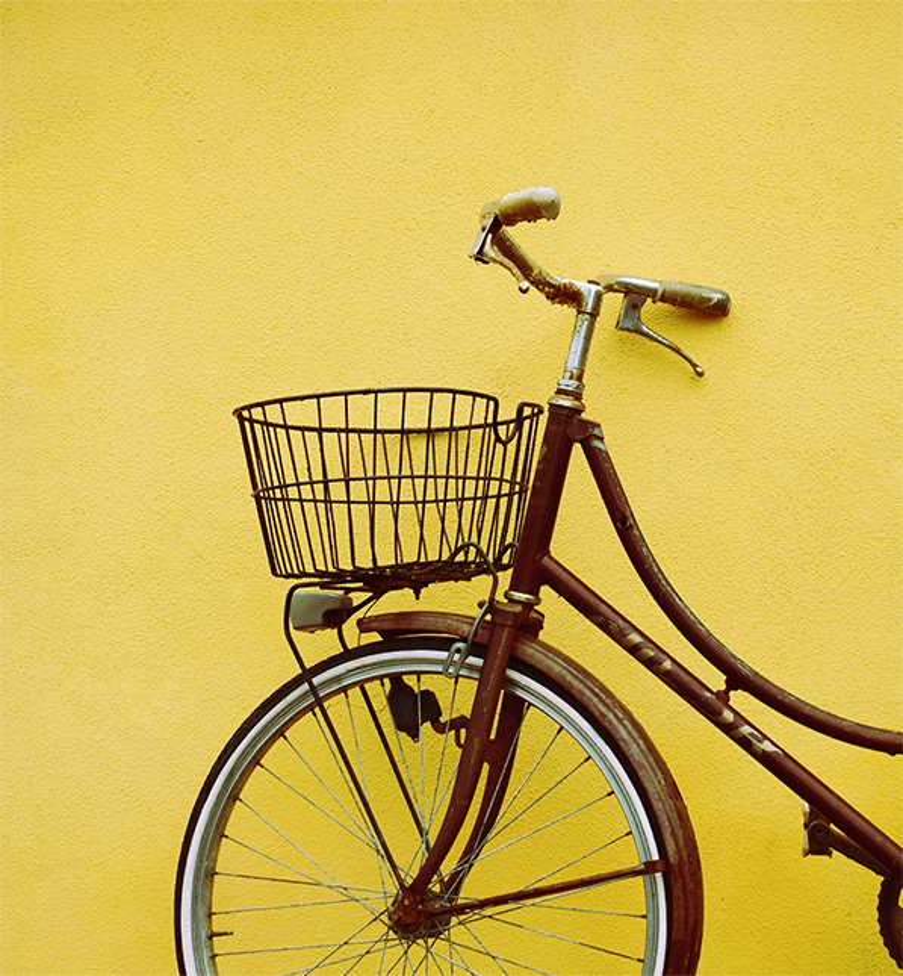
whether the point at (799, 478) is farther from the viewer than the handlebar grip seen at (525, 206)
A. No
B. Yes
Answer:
B
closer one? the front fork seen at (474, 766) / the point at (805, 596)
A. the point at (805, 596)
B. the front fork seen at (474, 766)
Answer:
B
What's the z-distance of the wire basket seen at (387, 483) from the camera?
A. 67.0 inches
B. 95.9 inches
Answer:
A
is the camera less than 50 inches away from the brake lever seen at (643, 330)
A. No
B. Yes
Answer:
A
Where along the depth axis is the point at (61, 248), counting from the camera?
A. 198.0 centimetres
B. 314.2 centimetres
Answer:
A
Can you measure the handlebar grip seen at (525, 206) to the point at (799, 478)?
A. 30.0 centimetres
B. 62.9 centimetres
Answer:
B
